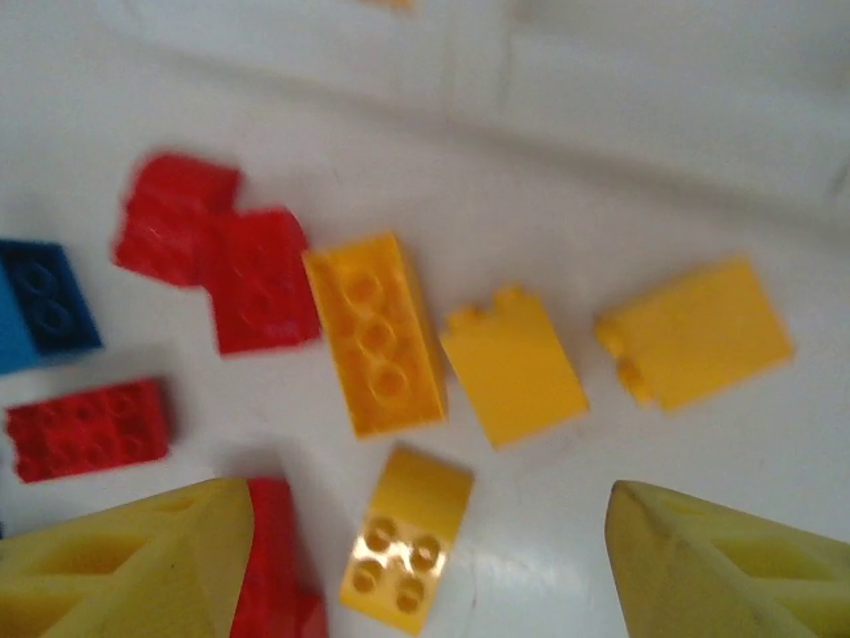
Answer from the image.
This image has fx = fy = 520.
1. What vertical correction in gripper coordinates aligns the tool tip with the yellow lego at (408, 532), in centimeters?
down: 7.0 centimeters
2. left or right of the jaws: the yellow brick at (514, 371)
right
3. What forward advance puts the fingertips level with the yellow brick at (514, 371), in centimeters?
roughly 6.1 centimeters
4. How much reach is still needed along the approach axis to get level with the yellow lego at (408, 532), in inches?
roughly 2.2 inches
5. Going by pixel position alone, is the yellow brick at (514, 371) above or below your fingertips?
above
